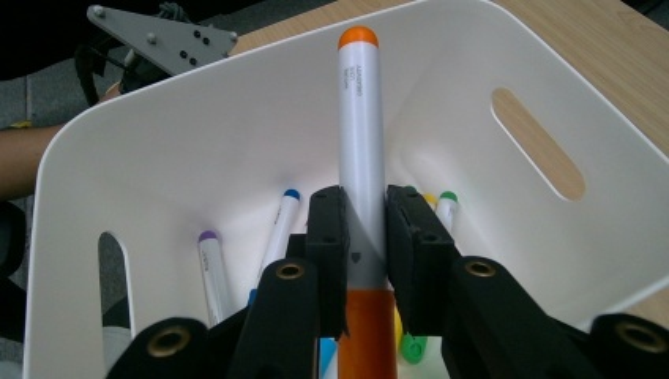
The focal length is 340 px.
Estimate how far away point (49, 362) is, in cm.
12.7
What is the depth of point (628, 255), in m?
0.163
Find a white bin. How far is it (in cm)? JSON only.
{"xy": [175, 163], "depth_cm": 22.6}
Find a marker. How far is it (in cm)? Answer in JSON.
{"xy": [365, 352], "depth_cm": 8.5}
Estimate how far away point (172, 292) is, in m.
0.235
